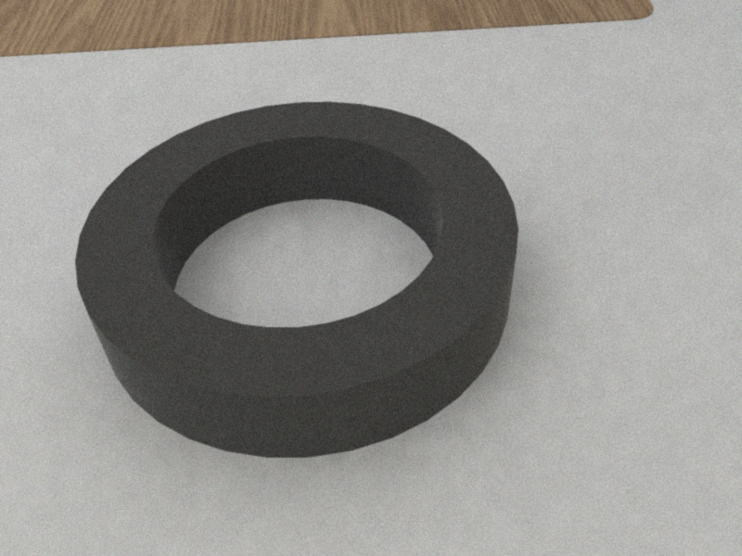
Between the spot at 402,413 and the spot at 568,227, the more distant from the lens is the spot at 568,227.
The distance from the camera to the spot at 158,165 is 22.0 centimetres.
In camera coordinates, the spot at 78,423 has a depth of 18.7 centimetres.
